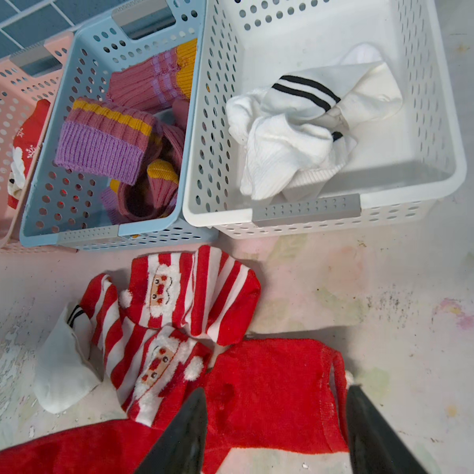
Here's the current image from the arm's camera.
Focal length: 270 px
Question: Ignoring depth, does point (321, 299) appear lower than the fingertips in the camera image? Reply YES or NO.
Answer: NO

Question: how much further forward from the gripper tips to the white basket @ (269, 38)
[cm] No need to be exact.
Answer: 38 centimeters

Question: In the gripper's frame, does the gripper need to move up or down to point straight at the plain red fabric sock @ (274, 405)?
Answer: down

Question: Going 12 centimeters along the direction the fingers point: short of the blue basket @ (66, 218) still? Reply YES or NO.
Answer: YES

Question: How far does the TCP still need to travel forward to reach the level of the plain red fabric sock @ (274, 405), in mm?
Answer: 90 millimeters

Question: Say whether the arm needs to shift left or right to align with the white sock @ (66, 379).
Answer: left

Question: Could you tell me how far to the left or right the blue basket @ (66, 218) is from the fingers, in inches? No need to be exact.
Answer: left 10 inches

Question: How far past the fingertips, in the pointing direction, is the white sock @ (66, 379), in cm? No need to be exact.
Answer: 14 centimeters

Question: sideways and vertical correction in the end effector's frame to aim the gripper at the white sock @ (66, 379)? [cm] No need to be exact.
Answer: left 23 centimeters, down 17 centimeters

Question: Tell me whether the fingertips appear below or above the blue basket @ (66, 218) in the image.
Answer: below

